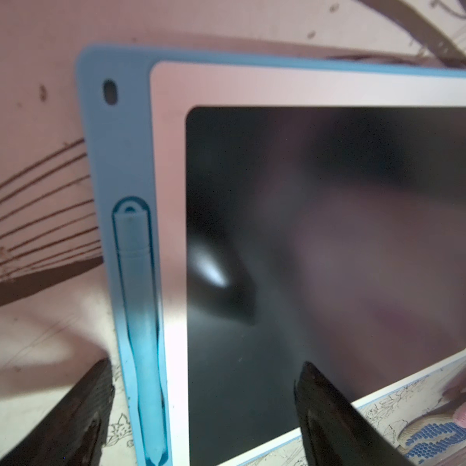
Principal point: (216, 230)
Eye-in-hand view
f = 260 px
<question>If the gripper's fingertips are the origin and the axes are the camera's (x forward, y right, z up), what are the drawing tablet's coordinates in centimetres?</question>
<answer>(-0.5, 4.3, 5.7)</answer>
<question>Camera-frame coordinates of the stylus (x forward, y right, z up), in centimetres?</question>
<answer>(6.8, -1.9, 0.3)</answer>
